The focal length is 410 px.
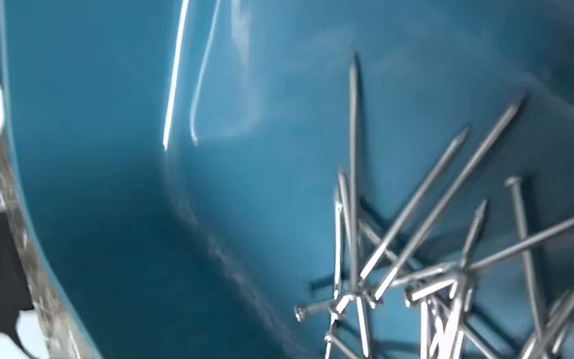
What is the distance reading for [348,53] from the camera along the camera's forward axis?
14.7 cm

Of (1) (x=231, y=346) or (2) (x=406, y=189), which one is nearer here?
(2) (x=406, y=189)

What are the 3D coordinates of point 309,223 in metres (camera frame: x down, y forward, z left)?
(0.017, 0.171, -0.010)

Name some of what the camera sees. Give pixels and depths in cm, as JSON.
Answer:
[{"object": "box", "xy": [101, 129], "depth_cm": 21.3}, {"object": "nails", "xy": [463, 306], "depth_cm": 11.8}]

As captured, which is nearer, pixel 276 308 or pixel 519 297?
pixel 519 297

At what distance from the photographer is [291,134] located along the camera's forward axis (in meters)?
0.17

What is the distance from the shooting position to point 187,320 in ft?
0.60

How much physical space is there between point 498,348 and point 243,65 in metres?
0.15

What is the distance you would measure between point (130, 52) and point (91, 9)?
0.02 meters

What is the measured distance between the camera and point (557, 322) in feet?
0.32

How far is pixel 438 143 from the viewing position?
0.401 feet

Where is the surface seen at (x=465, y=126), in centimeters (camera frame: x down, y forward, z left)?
(-1.5, 11.5, -5.2)

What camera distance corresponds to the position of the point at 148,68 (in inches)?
8.29

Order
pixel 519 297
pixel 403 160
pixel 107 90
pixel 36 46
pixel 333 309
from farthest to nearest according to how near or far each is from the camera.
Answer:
pixel 107 90 → pixel 36 46 → pixel 333 309 → pixel 403 160 → pixel 519 297

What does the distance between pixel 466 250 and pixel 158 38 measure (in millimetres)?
158

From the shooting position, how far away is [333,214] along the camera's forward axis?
0.524ft

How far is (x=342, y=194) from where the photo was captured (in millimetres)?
153

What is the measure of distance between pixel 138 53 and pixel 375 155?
11.9 cm
